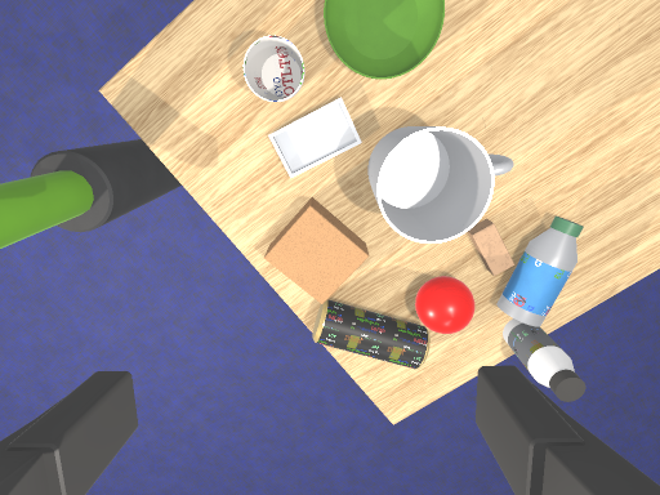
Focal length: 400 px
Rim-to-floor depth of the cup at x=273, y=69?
around 6.0 cm

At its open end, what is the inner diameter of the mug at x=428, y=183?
around 9.3 cm

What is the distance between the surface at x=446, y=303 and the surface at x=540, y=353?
around 11.9 cm

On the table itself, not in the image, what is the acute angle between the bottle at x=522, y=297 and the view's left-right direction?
around 71 deg

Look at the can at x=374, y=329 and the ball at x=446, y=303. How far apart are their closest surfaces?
around 0.7 cm

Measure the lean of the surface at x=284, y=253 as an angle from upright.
around 90 deg

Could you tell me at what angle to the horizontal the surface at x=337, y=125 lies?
around 0 deg

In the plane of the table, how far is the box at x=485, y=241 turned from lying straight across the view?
around 58 deg

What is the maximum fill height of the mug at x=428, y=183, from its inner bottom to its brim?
around 11.1 cm

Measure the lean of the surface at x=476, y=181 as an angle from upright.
around 1 deg

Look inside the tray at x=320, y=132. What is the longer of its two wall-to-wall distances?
around 7.9 cm

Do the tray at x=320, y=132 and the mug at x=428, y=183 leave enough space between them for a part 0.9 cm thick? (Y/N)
Y

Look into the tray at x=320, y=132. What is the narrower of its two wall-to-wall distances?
around 4.3 cm

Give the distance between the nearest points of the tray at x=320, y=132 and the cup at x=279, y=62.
around 2.3 cm

